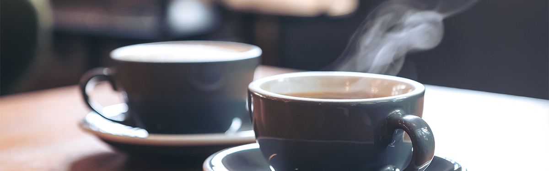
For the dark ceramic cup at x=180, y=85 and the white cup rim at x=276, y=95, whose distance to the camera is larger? dark ceramic cup
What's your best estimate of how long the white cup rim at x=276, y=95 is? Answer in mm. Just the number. 94
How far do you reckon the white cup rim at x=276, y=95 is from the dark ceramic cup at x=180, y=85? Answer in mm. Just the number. 111
